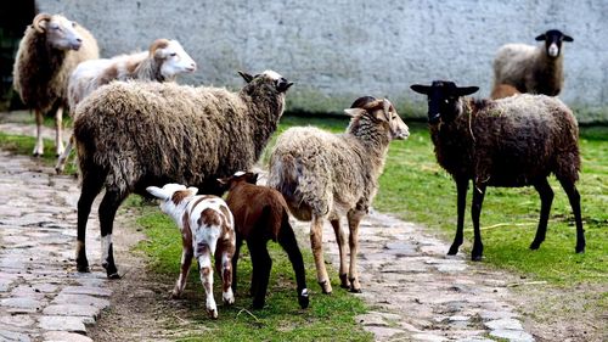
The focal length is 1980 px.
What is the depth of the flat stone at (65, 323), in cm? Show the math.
Opposite edges: (39, 322), (85, 324)
Actual span: about 26.7 cm
Span in pixels = sqrt((85 - 39)^2 + (324 - 322)^2) = 46 px
Depth = focal length * actual span / span in pixels = 1980 * 26.7 / 46 = 1149.3 cm
